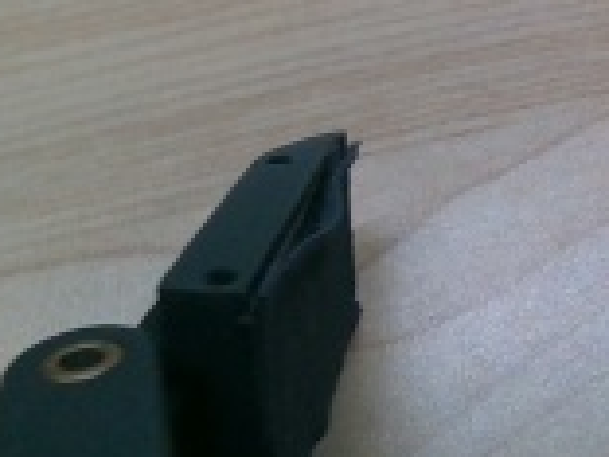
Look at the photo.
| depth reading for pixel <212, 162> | 12.4 cm |
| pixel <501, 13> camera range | 12.5 cm |
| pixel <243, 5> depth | 13.4 cm |
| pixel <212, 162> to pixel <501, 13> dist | 4.8 cm |
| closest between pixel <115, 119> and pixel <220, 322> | pixel <220, 322> |
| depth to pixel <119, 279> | 11.9 cm |
